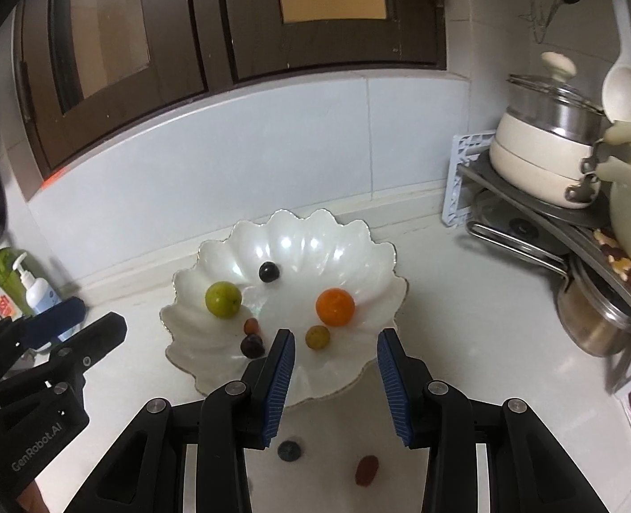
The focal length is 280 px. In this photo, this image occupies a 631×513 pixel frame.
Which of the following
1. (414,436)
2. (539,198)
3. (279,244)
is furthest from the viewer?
(279,244)

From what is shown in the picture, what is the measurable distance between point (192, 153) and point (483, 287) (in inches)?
17.31

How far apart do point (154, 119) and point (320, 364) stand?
0.399 metres

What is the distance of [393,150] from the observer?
0.391 metres

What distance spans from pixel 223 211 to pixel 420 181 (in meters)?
0.328

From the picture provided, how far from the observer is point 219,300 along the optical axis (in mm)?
322

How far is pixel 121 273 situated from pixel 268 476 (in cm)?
40.4

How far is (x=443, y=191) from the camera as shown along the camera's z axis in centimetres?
44.5

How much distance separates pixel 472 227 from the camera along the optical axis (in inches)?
12.59

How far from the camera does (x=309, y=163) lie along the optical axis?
37.8 centimetres

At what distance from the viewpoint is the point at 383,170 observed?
41.1 cm

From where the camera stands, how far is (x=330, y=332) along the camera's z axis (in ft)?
1.021

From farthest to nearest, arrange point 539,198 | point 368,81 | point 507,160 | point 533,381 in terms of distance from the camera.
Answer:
point 368,81
point 507,160
point 539,198
point 533,381

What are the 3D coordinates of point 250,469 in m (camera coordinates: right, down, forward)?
(-0.069, 0.208, 0.206)

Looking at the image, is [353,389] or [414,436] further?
[353,389]

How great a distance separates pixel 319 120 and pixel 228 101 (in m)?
0.124

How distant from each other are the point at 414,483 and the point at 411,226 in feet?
1.274

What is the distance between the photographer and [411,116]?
0.357 metres

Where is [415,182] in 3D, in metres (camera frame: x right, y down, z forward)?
(0.169, -0.127, 0.437)

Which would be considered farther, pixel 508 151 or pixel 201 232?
pixel 201 232

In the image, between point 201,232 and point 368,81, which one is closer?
point 368,81

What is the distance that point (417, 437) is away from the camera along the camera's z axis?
61 millimetres

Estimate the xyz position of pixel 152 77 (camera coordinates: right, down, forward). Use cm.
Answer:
(-24.8, -26.4, 29.0)
